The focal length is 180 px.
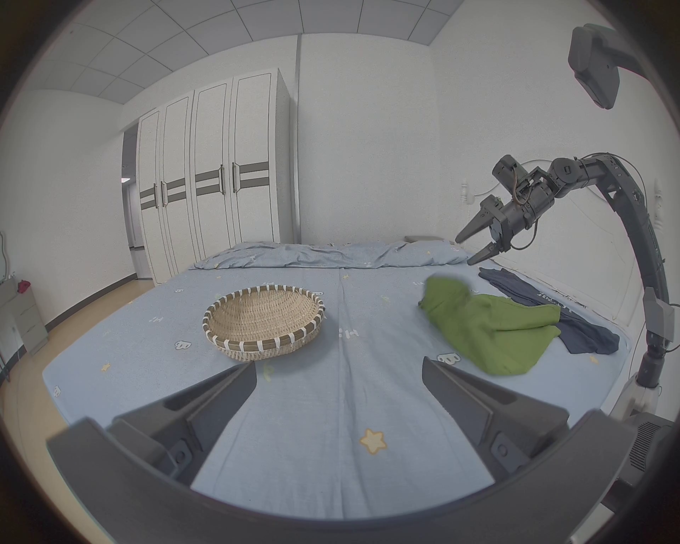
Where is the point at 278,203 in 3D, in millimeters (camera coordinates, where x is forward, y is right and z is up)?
(1352, -482, 545)

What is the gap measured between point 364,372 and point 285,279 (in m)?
0.543

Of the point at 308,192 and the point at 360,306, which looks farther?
the point at 308,192

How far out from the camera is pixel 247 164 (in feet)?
3.917

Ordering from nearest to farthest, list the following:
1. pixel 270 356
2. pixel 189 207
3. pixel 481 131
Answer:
1. pixel 270 356
2. pixel 481 131
3. pixel 189 207

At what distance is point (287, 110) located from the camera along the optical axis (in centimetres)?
138.2

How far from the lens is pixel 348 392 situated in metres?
0.271

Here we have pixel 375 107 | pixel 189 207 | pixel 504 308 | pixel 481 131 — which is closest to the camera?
pixel 504 308

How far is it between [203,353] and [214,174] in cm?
147.6

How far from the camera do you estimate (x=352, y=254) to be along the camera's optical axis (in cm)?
95.1

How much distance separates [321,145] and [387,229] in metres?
1.109

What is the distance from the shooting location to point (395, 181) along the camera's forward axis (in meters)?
1.761

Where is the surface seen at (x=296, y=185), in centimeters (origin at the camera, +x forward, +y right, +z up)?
(172.1, -44.0, 87.3)

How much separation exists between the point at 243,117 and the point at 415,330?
1.760m

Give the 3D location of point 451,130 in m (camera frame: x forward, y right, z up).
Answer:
(1.342, 1.089, 1.387)

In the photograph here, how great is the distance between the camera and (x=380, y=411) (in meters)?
0.235

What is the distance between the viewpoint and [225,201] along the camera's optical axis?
1273 millimetres

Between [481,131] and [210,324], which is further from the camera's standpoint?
[481,131]

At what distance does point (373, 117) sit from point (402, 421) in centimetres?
226.0

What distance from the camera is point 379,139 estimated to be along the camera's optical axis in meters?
1.616

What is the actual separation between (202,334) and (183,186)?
5.148 ft

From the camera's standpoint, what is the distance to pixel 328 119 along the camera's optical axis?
1.529 meters

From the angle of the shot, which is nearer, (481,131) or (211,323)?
(211,323)
